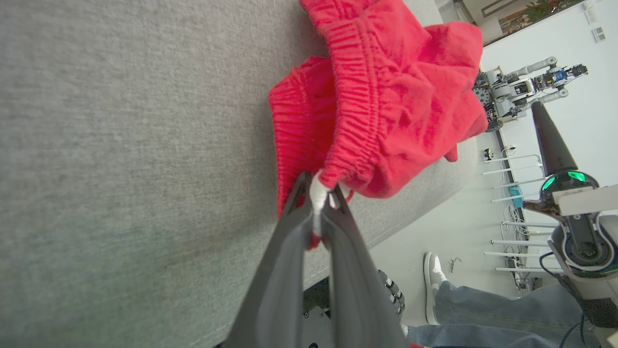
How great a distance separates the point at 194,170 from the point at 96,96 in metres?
0.040

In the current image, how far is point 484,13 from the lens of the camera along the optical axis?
13.003ft

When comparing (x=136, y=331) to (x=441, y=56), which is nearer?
(x=136, y=331)

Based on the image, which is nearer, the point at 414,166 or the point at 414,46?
the point at 414,166

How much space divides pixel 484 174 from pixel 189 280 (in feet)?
9.083

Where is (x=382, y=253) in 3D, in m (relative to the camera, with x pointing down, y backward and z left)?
(0.331, -0.887, -0.277)

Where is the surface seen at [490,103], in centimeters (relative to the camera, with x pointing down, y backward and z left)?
(-68.9, -252.2, -198.1)

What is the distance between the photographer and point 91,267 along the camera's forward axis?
7.3 centimetres

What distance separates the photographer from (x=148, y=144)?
8.6 centimetres

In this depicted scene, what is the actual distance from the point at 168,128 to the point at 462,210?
188.7 cm

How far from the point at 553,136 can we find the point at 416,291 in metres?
0.956

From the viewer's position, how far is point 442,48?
5.58 inches

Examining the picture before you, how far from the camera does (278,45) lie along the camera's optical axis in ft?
0.436

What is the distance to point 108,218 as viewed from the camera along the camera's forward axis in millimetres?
77

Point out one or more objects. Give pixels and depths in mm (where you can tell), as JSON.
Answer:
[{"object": "garment", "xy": [396, 96]}, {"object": "white strip", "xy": [317, 195]}, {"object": "table", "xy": [120, 145], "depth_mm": 80}]

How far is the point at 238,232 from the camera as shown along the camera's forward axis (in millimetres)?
108

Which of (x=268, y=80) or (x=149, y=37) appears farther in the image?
(x=268, y=80)

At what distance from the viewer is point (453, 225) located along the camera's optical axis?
1.418 meters
